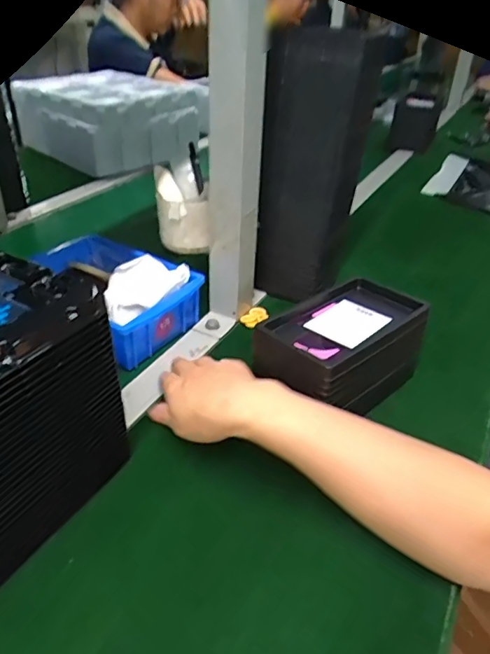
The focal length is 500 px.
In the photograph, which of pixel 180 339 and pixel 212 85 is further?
pixel 180 339

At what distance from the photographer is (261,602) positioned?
34.5 centimetres

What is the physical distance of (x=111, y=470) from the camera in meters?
0.43

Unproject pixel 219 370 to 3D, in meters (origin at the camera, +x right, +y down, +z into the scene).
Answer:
(-0.023, 0.039, 0.449)

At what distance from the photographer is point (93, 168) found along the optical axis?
1110mm

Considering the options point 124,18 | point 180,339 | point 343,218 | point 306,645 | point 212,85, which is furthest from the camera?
point 124,18

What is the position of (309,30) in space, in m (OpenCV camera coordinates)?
(0.065, -0.303, 0.513)

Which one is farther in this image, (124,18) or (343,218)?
(124,18)

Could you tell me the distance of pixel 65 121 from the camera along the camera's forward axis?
1.07 meters

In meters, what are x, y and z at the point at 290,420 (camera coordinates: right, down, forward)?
(0.034, 0.070, 0.374)

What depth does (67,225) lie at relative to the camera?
0.96 meters

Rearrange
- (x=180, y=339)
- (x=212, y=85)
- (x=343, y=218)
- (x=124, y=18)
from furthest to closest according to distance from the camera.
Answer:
(x=124, y=18), (x=343, y=218), (x=180, y=339), (x=212, y=85)

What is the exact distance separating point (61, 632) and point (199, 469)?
0.466 ft

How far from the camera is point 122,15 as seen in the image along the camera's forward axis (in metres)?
1.70

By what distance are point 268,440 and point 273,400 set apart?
0.099 feet

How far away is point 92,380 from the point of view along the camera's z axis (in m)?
0.38

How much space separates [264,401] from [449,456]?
0.14 m

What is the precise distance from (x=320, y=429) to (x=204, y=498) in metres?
0.11

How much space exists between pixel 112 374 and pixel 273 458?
144mm

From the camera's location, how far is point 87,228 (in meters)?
0.98

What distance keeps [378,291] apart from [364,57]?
24.1cm

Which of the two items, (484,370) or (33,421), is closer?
(33,421)

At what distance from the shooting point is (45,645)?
0.32m
